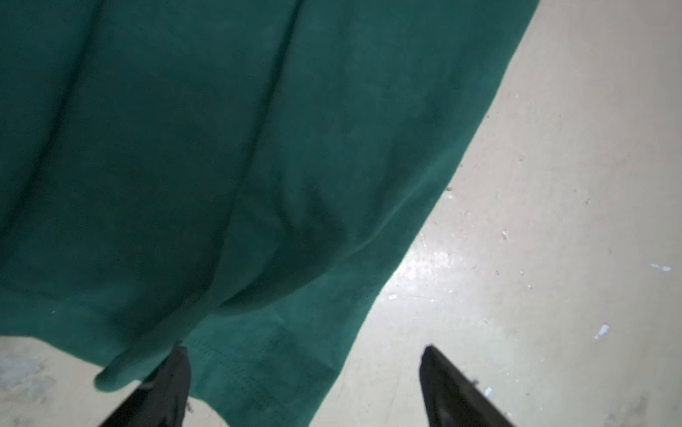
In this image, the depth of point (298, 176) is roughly 13.0 cm.
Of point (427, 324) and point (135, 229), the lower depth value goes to point (135, 229).
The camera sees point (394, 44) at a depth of 12.8 cm.
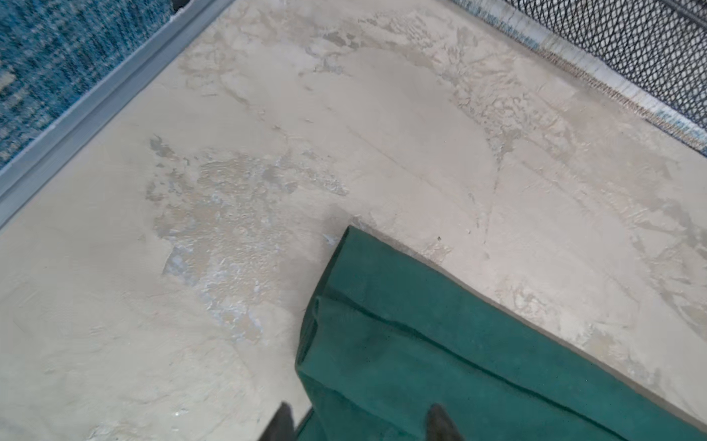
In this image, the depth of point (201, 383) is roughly 18.7 cm.
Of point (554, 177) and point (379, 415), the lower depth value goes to point (379, 415).
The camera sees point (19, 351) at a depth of 17.8 cm.
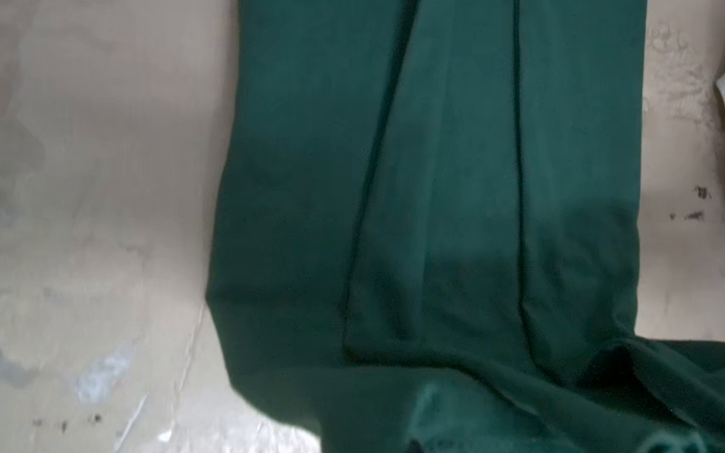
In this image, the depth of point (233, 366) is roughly 17.9 cm.
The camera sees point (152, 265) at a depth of 17.4 cm.
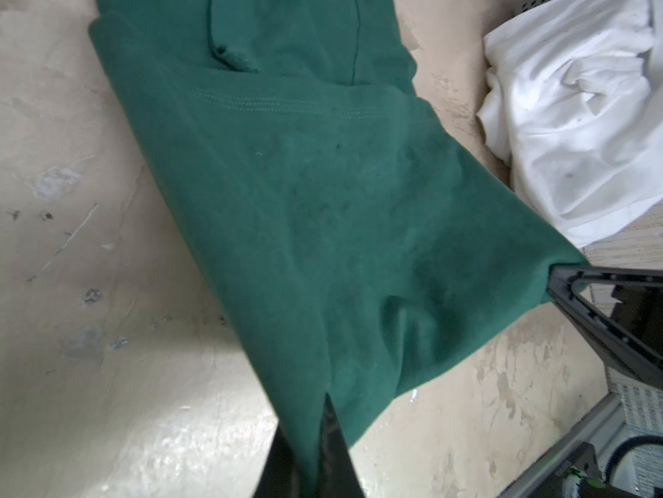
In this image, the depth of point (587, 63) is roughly 33.6 cm.
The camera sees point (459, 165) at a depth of 23.6 cm.
